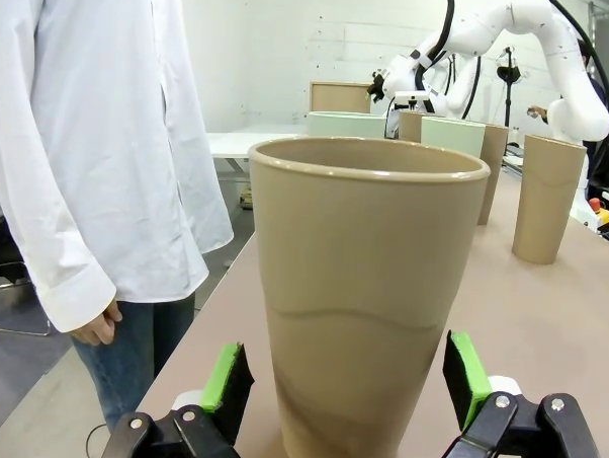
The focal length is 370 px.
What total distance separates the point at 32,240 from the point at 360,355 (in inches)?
16.75

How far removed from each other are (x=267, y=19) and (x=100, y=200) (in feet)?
11.672

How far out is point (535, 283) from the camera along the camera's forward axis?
358mm

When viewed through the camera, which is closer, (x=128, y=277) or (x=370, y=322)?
(x=370, y=322)

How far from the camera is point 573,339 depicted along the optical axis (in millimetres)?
259

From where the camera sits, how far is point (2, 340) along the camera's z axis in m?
1.401

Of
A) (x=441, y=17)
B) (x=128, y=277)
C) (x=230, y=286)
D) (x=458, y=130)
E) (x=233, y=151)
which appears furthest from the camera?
(x=441, y=17)

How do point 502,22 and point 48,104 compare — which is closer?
point 48,104

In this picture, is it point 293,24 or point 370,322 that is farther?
point 293,24

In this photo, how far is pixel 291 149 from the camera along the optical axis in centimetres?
14.8

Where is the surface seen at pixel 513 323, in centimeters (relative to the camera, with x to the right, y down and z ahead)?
(18.9, 8.5, 28.9)

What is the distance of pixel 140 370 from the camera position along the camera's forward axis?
1.919 feet

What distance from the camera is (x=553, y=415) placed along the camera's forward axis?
0.069 meters

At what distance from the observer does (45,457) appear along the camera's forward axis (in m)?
0.871

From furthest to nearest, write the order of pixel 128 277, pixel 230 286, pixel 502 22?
pixel 502 22 > pixel 128 277 > pixel 230 286

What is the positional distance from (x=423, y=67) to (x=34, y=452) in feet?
5.708

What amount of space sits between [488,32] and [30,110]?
910mm

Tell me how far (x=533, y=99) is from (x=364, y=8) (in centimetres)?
198.7

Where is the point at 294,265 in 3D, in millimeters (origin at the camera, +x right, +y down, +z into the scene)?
(-3, 11, 107)

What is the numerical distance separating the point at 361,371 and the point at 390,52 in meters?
3.868

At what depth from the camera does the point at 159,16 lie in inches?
18.71

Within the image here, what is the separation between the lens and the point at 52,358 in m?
1.370

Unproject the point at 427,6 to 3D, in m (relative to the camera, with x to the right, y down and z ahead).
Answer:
(1.260, -2.307, 3.176)
